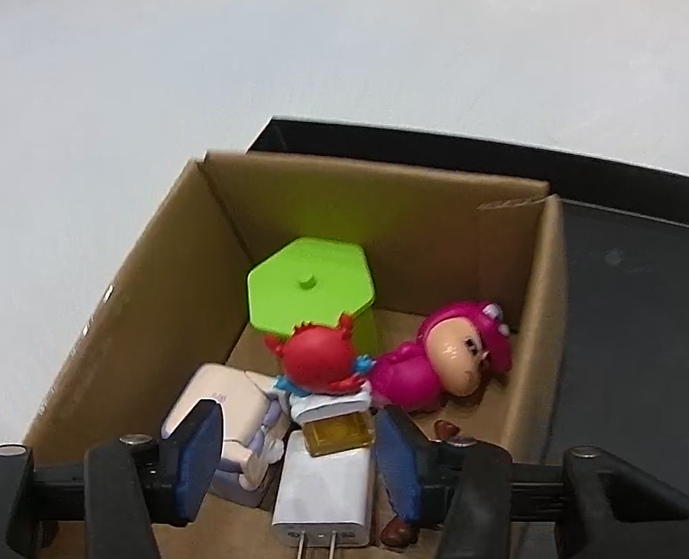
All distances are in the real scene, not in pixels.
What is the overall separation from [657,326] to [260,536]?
0.209m

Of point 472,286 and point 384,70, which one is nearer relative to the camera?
point 472,286

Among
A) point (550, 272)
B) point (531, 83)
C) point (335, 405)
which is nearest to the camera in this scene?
point (550, 272)

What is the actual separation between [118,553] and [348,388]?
15.7 centimetres

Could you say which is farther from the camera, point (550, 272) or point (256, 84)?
point (256, 84)

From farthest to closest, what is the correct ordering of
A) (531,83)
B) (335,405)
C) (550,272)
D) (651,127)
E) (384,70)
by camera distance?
(384,70) > (531,83) > (651,127) > (335,405) > (550,272)

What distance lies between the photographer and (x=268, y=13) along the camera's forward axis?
49.6 cm

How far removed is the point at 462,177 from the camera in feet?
0.672

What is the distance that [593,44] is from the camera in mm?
378

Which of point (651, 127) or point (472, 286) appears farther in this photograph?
point (651, 127)

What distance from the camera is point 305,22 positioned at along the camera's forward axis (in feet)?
1.546

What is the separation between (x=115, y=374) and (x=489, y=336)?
15.1cm

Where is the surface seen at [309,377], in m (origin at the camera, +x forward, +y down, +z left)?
(0.211, 0.036, 0.013)

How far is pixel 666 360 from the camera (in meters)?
0.244

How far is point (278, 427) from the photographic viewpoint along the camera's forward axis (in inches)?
9.00

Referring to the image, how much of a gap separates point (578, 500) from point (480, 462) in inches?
0.74

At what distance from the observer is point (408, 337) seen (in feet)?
0.872

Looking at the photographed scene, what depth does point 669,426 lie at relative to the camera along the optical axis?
8.93 inches

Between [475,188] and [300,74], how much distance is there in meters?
0.270

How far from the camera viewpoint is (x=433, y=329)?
23.1cm

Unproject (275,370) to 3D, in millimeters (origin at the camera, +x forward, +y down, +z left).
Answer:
(273, 43, 33)

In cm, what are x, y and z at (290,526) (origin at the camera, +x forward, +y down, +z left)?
(20.9, 9.6, 2.0)

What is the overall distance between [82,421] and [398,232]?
0.148 m
